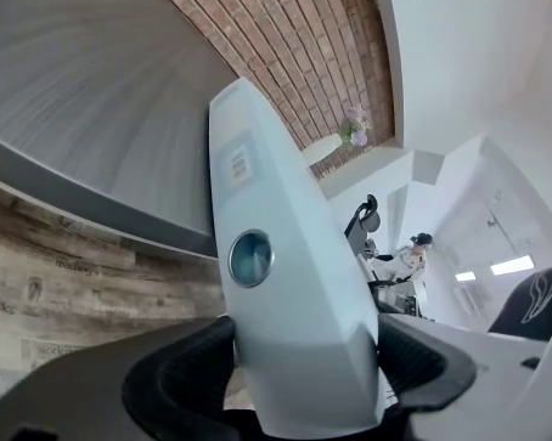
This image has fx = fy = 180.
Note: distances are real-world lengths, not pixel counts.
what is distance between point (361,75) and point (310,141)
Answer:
47.3 cm.
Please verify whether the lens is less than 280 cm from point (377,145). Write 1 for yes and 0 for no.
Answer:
1
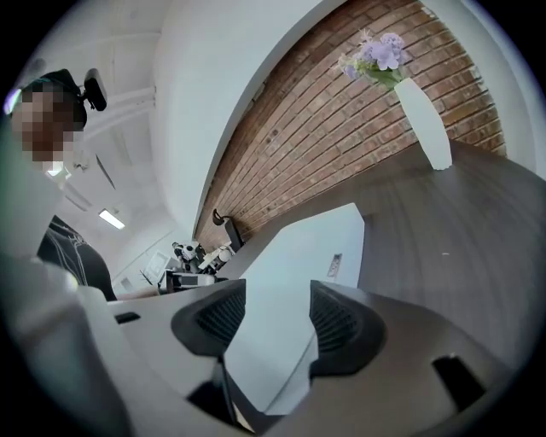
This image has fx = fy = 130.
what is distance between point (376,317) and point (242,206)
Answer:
133.6 cm.
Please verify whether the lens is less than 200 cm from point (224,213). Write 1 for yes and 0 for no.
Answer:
1
